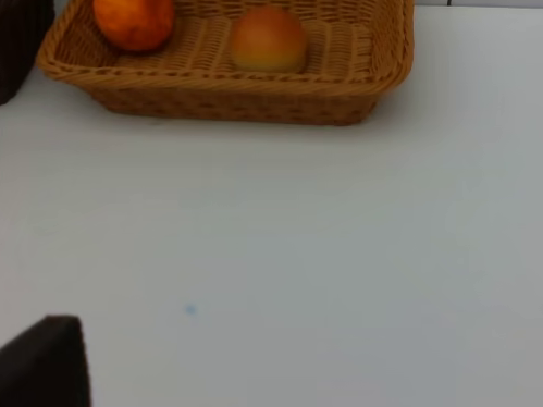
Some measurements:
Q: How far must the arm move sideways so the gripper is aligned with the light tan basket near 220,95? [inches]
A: 3 in left
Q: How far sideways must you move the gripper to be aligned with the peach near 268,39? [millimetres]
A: 41 mm left
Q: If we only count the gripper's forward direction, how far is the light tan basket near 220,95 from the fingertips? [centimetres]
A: 39 cm
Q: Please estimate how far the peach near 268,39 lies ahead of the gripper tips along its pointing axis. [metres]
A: 0.45 m
